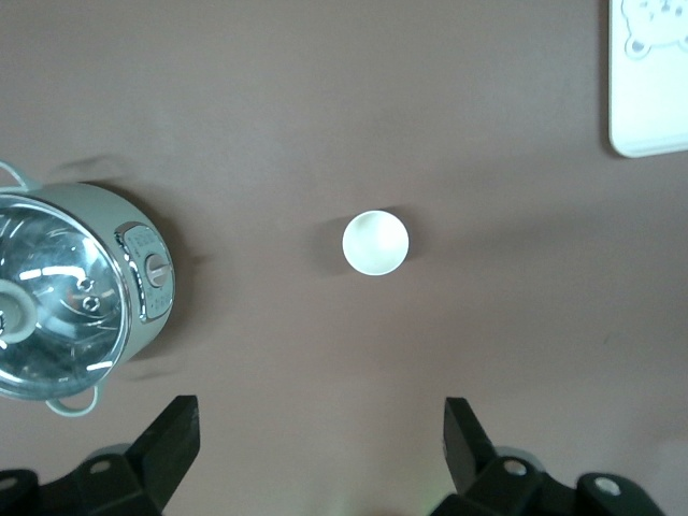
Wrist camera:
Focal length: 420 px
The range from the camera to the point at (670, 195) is 54.9 cm.
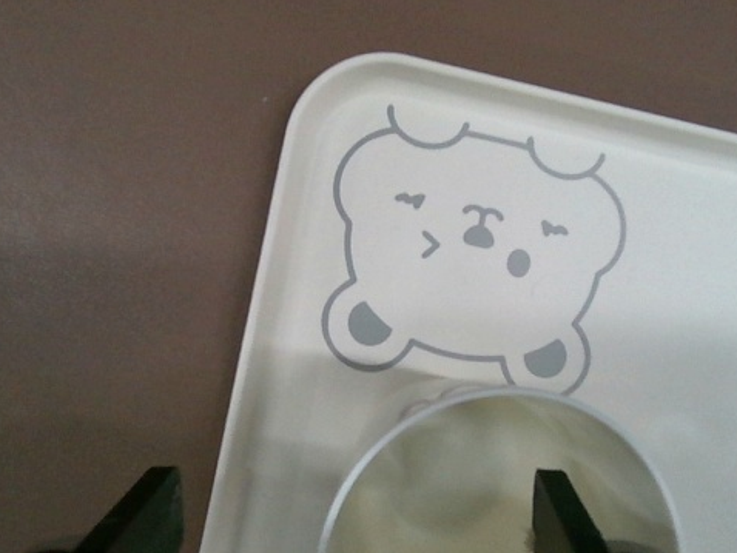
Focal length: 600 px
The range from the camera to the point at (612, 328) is 20.6 cm.
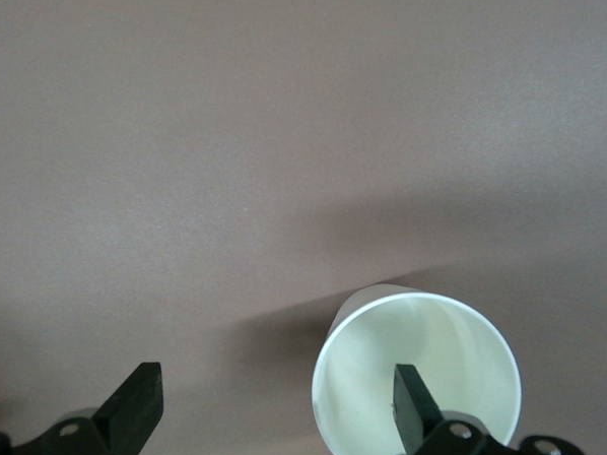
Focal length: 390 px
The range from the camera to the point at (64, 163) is 23.2 cm.
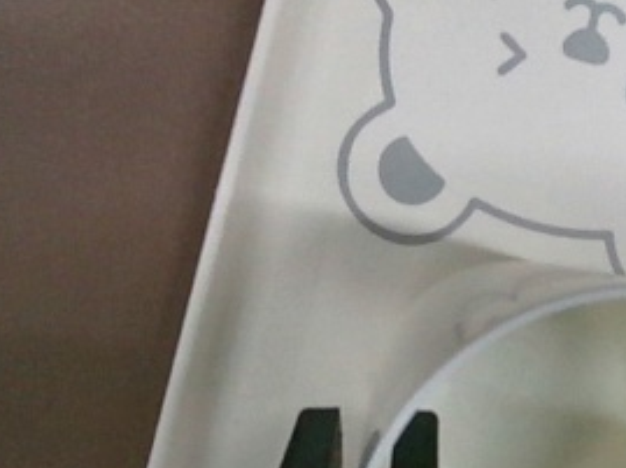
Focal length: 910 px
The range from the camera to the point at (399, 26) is 19.2 cm.
